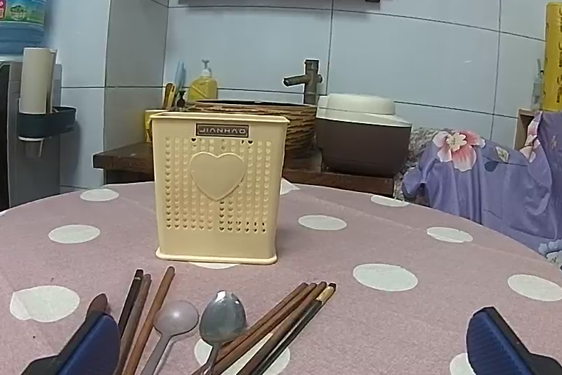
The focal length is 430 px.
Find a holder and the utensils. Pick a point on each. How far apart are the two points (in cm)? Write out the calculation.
Holder: pixel (220, 183), depth ≈ 43.8 cm
Utensils: pixel (211, 358), depth ≈ 28.1 cm
Gap across the image ≈ 12.4 cm
Depth gap = 43.8 - 28.1 = 15.7 cm
Total distance = √(gap across the image² + depth gap²) = √(12.4² + 15.7²) = 20.0 cm
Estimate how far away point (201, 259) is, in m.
0.456
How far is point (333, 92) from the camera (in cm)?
143.7
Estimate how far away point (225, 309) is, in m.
0.321
